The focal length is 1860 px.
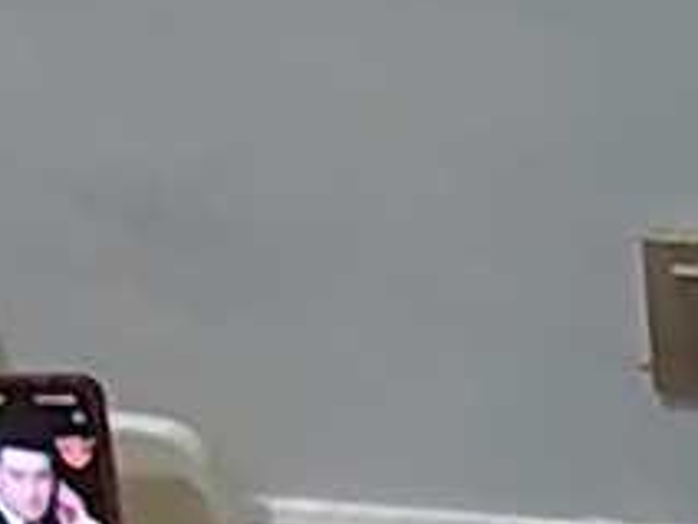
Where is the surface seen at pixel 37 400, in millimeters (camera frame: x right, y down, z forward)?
(-133, 60, 823)

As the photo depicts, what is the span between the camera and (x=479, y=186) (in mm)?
1014

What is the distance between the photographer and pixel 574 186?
1014 mm

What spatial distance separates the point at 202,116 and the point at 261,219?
6.6 cm

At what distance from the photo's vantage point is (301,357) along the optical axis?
3.381 feet

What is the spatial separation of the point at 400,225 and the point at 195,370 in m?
0.135

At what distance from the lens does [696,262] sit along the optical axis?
0.793 m

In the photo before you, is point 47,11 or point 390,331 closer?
point 47,11

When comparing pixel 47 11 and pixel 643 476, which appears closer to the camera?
pixel 47 11

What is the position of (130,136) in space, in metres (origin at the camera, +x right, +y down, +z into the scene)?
(-0.110, -0.063, 0.970)

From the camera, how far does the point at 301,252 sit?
101.7cm

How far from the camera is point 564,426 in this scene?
103.5 cm

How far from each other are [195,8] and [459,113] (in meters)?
0.152

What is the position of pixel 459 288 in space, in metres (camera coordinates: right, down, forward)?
(0.061, 0.014, 1.029)

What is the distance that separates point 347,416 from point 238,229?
0.122 m

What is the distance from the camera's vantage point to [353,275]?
1.024 meters

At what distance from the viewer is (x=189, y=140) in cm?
98.0

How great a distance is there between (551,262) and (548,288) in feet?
0.049

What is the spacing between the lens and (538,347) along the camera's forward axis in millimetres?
1033

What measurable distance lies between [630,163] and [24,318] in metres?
0.332
